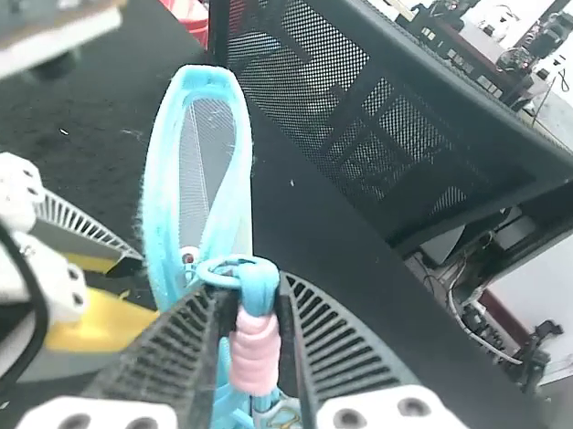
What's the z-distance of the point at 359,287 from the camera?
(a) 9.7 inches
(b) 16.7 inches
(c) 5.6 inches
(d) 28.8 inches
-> (b)
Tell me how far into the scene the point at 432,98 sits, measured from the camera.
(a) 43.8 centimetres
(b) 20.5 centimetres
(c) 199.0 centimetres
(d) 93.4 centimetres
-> (a)
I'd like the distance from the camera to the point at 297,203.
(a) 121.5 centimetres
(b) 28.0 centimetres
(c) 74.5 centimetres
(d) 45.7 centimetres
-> (d)
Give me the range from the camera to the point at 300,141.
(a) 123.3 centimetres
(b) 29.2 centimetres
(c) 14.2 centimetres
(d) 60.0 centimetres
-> (d)
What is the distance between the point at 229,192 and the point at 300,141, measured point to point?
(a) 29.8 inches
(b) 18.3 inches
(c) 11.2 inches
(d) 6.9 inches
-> (b)
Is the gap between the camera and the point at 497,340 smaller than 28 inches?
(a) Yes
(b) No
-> (b)
